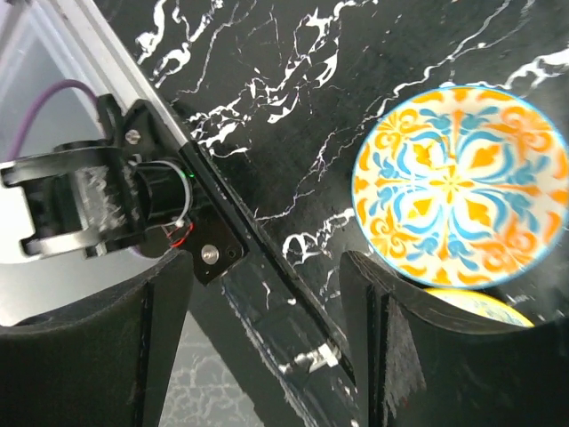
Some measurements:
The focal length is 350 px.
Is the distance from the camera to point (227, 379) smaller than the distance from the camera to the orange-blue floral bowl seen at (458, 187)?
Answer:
Nope.
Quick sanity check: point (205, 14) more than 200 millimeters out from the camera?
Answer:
Yep.
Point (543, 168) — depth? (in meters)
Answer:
0.198
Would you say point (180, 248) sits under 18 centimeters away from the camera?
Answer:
Nope.
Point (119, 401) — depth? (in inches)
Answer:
3.3
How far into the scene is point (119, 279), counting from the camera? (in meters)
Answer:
0.423
